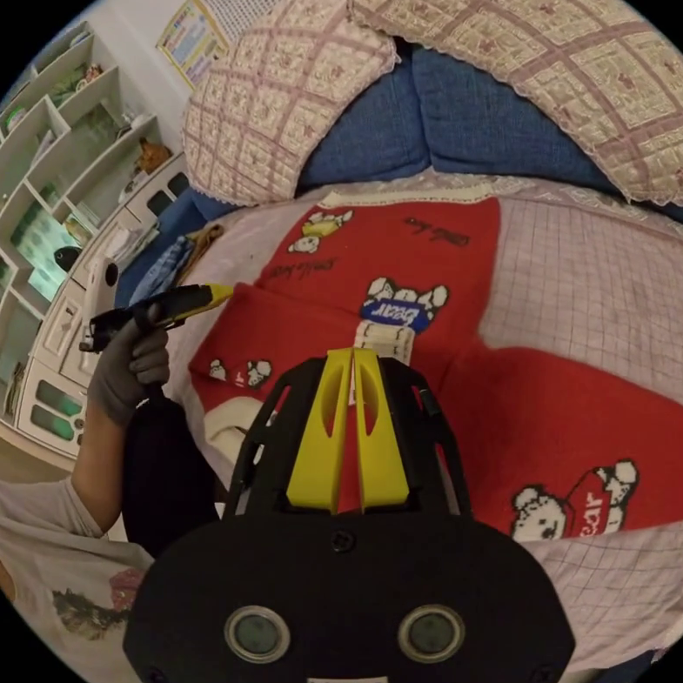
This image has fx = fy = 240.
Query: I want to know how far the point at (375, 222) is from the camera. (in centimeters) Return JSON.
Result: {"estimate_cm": 41.7}
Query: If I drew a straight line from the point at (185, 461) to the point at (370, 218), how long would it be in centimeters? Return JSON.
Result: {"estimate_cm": 57.8}
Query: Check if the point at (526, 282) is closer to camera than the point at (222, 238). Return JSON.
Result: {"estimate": true}
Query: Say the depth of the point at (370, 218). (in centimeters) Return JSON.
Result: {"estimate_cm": 43.0}
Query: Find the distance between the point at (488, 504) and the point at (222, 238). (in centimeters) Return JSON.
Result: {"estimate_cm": 100.6}
